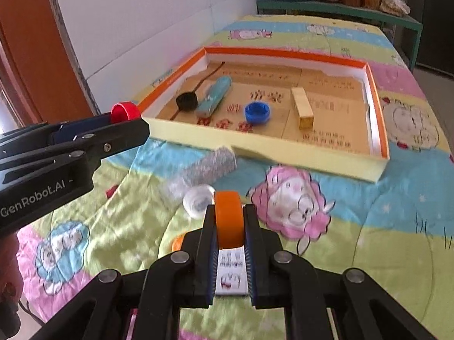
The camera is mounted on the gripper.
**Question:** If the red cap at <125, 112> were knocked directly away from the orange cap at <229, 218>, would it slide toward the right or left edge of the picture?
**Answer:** left

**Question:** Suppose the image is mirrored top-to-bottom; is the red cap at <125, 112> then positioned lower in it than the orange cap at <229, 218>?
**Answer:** yes

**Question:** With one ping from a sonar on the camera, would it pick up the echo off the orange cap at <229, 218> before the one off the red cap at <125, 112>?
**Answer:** yes

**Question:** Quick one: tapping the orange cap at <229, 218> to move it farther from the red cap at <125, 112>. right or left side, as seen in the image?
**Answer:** left

